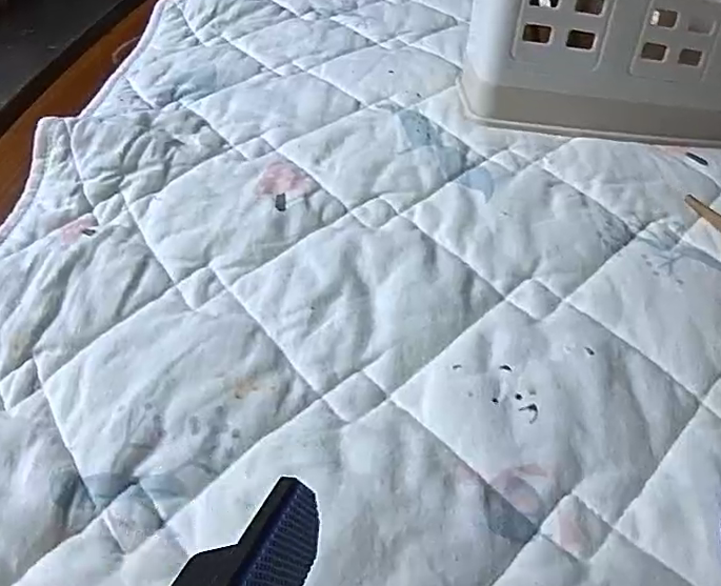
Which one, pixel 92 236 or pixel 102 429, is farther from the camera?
pixel 92 236

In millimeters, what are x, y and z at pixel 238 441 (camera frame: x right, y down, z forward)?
(-37, 42, 185)

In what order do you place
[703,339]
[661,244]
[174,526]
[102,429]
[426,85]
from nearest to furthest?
1. [174,526]
2. [102,429]
3. [703,339]
4. [661,244]
5. [426,85]

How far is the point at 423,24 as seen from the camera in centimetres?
42.8

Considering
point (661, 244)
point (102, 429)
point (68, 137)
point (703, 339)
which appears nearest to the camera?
point (102, 429)

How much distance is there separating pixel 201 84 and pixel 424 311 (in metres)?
0.220

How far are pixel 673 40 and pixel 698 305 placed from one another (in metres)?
0.147

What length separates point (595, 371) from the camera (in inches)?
7.92

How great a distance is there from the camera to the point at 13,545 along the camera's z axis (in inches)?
6.18

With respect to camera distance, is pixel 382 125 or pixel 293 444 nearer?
pixel 293 444

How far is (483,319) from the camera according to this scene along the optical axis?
22.0 cm

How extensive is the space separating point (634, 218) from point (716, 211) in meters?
0.044

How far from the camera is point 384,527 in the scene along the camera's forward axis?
0.538ft

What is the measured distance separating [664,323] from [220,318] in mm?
158

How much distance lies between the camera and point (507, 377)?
7.90 inches

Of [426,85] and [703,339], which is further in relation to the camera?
[426,85]

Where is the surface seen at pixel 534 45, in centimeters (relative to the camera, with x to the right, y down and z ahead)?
(7.9, -12.1, 29.1)

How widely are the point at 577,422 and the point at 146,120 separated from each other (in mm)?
253

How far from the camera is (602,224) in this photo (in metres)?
0.260

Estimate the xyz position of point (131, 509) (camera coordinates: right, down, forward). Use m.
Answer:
(-0.067, 0.059, 0.169)

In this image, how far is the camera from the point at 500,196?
0.273 meters

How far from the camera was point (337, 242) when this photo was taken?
25.1cm

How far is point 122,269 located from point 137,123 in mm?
101
